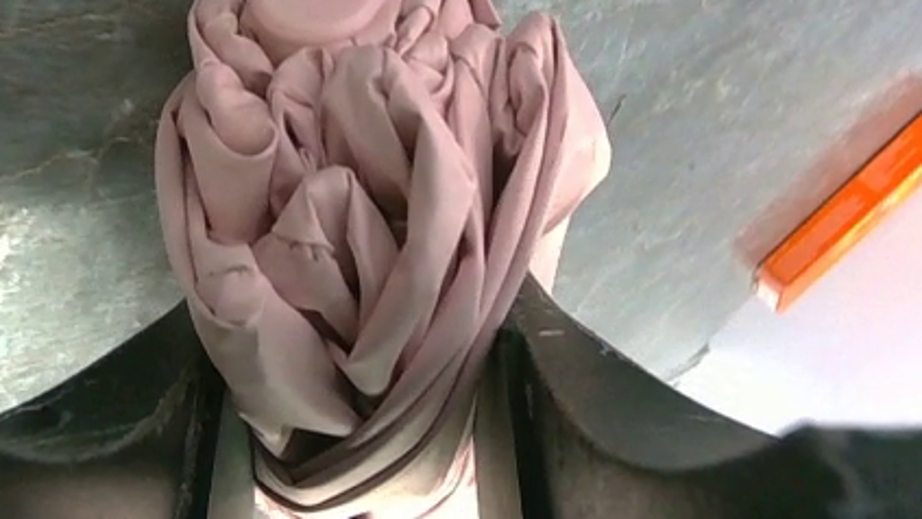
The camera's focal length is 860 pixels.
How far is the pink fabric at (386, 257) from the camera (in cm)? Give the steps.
Actual size ≈ 4.3 cm
Endpoints: (158, 183), (511, 298)
Size in pixels = √((511 - 158)² + (298 - 183)²) = 371 px
Distance = focal length × actual size / size in pixels = 860 × 4.3 / 371 = 10.0 cm
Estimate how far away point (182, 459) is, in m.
0.07
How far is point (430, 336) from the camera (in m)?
0.10
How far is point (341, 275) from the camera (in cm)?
9.5
